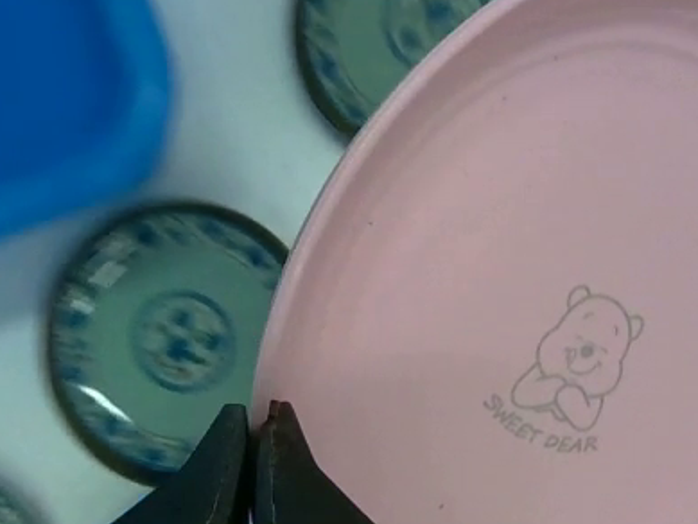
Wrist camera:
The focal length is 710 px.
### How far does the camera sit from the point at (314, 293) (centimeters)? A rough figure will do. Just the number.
14

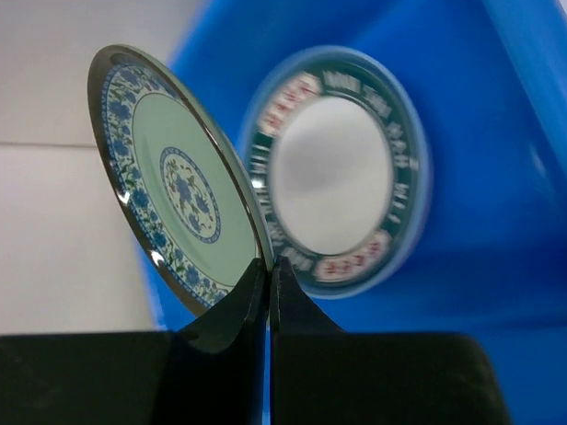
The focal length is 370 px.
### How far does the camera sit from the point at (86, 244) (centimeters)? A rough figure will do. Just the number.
71

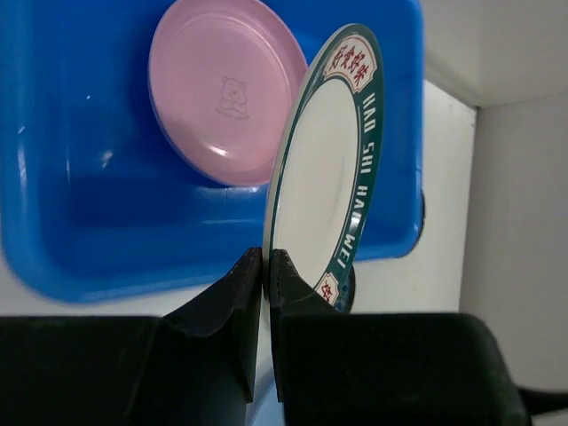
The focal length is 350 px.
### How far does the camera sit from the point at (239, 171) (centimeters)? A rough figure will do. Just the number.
37

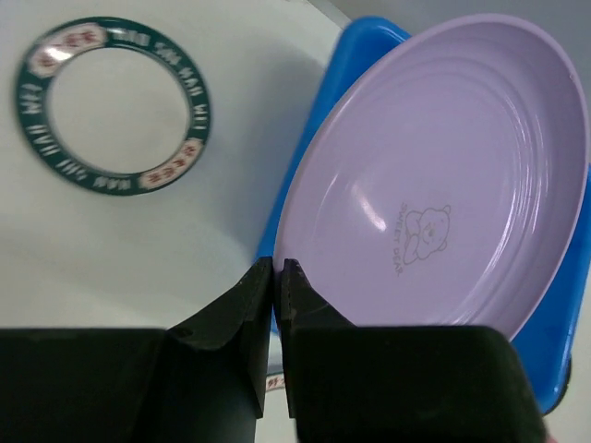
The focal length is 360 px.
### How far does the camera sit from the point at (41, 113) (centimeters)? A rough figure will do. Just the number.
34

